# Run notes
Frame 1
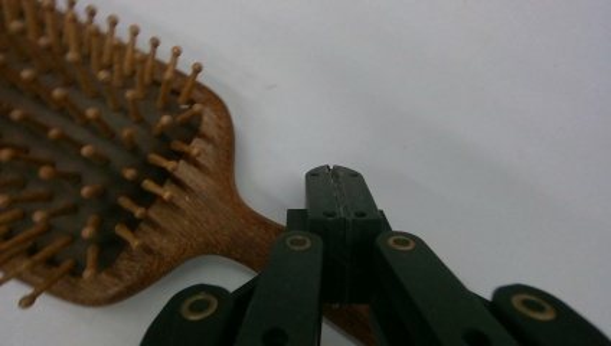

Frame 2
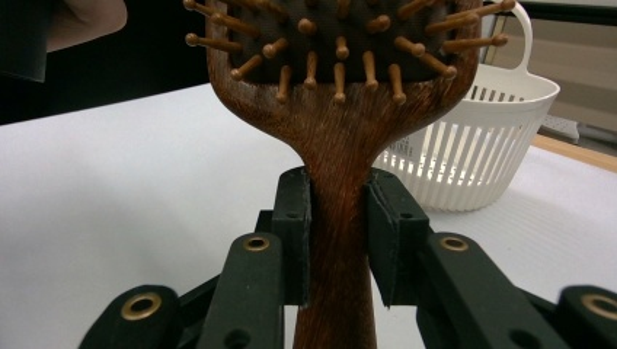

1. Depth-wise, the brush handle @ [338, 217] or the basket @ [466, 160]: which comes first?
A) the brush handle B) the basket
A
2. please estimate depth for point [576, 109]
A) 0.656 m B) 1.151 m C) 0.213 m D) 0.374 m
B
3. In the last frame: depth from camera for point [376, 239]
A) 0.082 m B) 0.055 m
A
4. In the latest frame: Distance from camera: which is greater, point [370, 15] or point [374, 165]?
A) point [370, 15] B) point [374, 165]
B
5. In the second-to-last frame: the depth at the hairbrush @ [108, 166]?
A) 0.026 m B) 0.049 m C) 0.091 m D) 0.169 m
C
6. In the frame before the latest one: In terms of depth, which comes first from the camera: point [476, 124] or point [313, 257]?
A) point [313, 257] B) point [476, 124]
A
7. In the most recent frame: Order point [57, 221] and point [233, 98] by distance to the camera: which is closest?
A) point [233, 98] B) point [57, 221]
A
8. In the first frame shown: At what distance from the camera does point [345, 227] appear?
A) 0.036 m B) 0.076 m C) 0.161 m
B
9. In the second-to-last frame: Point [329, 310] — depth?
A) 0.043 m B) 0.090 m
B
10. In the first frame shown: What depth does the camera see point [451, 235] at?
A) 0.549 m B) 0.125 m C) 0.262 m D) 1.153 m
B
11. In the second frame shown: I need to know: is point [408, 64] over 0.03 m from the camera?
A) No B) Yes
B
